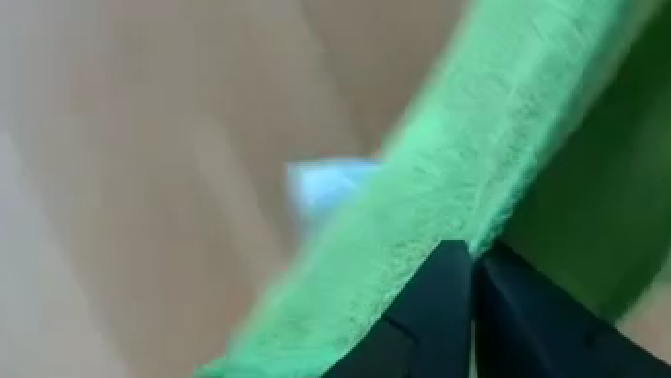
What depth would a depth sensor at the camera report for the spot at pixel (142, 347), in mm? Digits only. 190
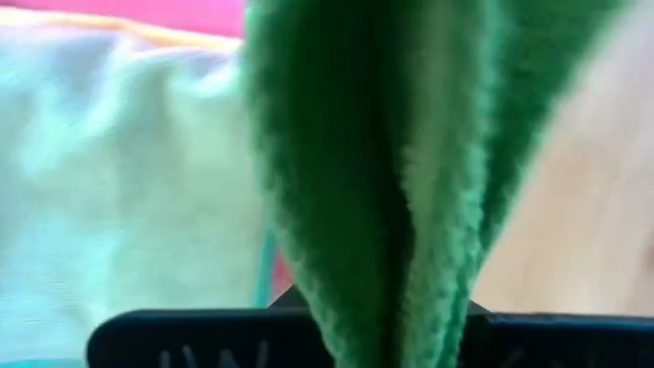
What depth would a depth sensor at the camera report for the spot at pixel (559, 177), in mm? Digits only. 251
